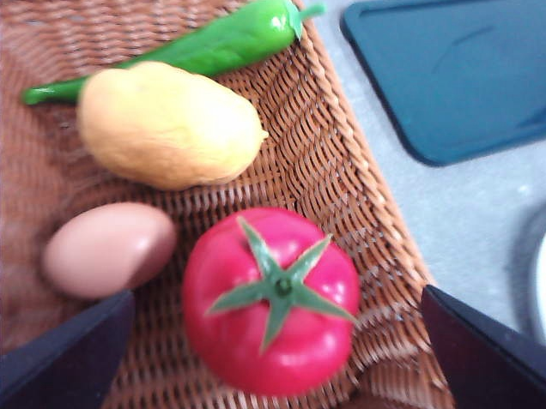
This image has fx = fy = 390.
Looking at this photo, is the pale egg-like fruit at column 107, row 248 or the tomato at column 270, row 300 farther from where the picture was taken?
It would be the pale egg-like fruit.
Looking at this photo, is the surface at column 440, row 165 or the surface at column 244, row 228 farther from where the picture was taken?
It would be the surface at column 440, row 165.
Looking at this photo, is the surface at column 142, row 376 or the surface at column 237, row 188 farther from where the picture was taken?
It would be the surface at column 237, row 188.
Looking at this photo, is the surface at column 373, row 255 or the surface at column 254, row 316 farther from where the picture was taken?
It would be the surface at column 373, row 255.
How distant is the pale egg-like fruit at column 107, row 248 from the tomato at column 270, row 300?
About 3.3 inches.
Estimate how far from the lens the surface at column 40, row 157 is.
Its depth is about 8.7 inches.
